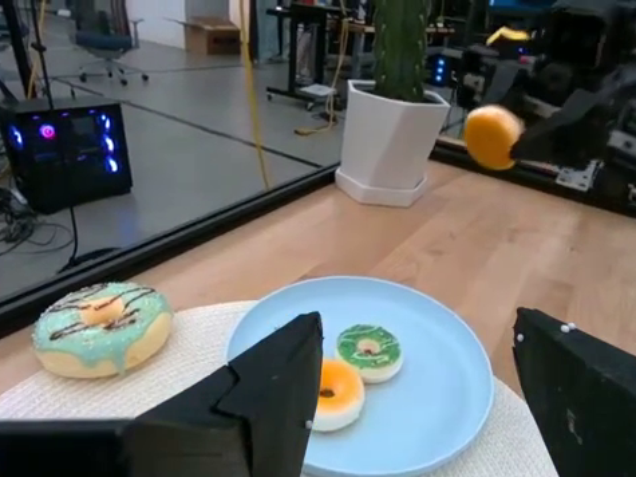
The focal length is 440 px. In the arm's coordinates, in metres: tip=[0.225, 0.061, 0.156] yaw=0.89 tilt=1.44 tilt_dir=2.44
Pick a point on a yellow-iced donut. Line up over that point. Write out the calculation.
Yellow-iced donut: at (339, 397)
Spot straight below the gripper: below the image
Error right in the image ~ -0.010 m
Error up in the image ~ 0.111 m
Image right, in the arm's axes = (cos(yaw), sin(yaw)) = (cos(0.89), sin(0.89)) = (0.629, 0.777)
Image up, in the arm's axes = (-sin(yaw), cos(yaw)) = (-0.777, 0.629)
Move = error right * image right + error up * image up = -0.010 * (0.629, 0.777) + 0.111 * (-0.777, 0.629) = (-0.093, 0.062) m
Goal = tip + move = (0.225, 0.061) + (-0.093, 0.062) = (0.132, 0.123) m
Length of the move = sqrt((-0.093)**2 + 0.062**2) = 0.112 m
Lined up before the move (within 0.02 m)? 0.112 >= 0.02, so no
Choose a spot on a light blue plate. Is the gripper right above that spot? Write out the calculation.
Light blue plate: at (426, 409)
Spot straight below the gripper: below the image
Error right in the image ~ 0.050 m
Error up in the image ~ 0.122 m
Image right, in the arm's axes = (cos(yaw), sin(yaw)) = (cos(0.89), sin(0.89)) = (0.629, 0.777)
Image up, in the arm's axes = (-sin(yaw), cos(yaw)) = (-0.777, 0.629)
Move = error right * image right + error up * image up = 0.050 * (0.629, 0.777) + 0.122 * (-0.777, 0.629) = (-0.063, 0.116) m
Goal = tip + move = (0.225, 0.061) + (-0.063, 0.116) = (0.162, 0.177) m
Length of the move = sqrt((-0.063)**2 + 0.116**2) = 0.132 m
Lined up (within 0.02 m)? 0.132 >= 0.02, so no
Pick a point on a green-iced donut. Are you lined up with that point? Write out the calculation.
Green-iced donut: at (366, 346)
Spot straight below the gripper: below the image
Error right in the image ~ 0.006 m
Error up in the image ~ 0.161 m
Image right, in the arm's axes = (cos(yaw), sin(yaw)) = (cos(0.89), sin(0.89)) = (0.629, 0.777)
Image up, in the arm's axes = (-sin(yaw), cos(yaw)) = (-0.777, 0.629)
Move = error right * image right + error up * image up = 0.006 * (0.629, 0.777) + 0.161 * (-0.777, 0.629) = (-0.121, 0.106) m
Goal = tip + move = (0.225, 0.061) + (-0.121, 0.106) = (0.104, 0.167) m
Length of the move = sqrt((-0.121)**2 + 0.106**2) = 0.161 m
Lined up (within 0.02 m)? 0.161 >= 0.02, so no
